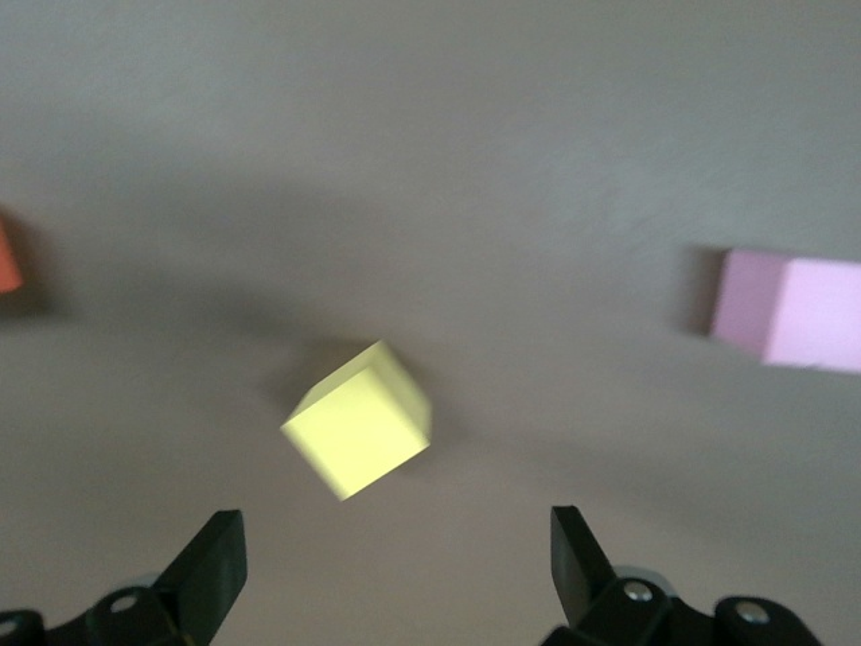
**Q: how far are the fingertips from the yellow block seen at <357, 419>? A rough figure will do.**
Something like 5 inches.

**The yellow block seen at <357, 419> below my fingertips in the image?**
No.

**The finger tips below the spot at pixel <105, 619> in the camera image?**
No.

